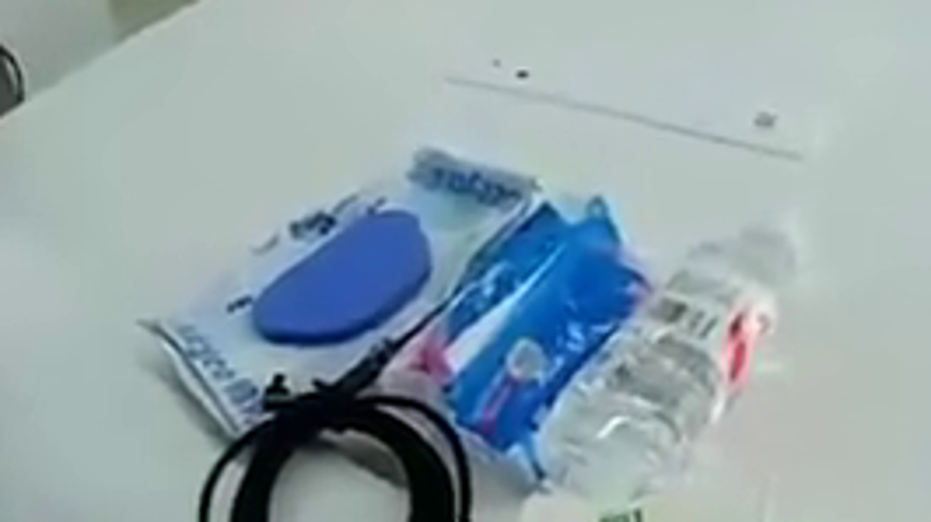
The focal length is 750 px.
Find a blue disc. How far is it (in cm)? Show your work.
Location: (369, 271)
Opposite edges: (272, 341), (422, 232)
Span in pixels = √((422 - 272)² + (341 - 232)²) = 185 px
Actual span ≈ 10.7 cm
Distance from the camera = focal length × actual span / span in pixels = 750 × 10.7 / 185 = 43.4 cm
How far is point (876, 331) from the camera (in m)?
0.355
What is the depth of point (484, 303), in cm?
35.2
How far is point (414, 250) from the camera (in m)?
0.424
